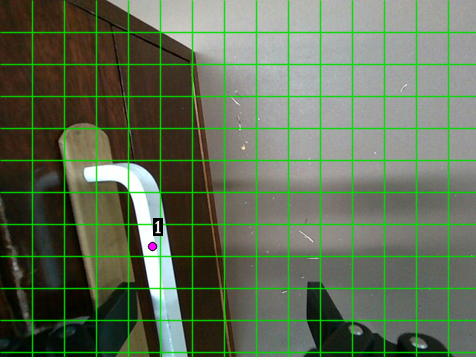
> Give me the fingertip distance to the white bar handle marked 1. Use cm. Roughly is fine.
5 cm
